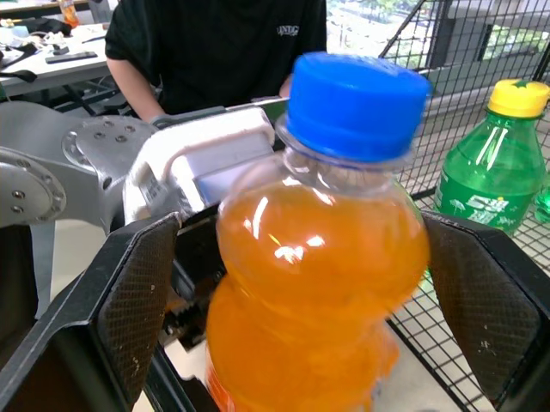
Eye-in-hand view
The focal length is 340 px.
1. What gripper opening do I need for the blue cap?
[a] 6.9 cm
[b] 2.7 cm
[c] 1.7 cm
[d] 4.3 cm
b
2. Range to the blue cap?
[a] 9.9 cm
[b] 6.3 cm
b
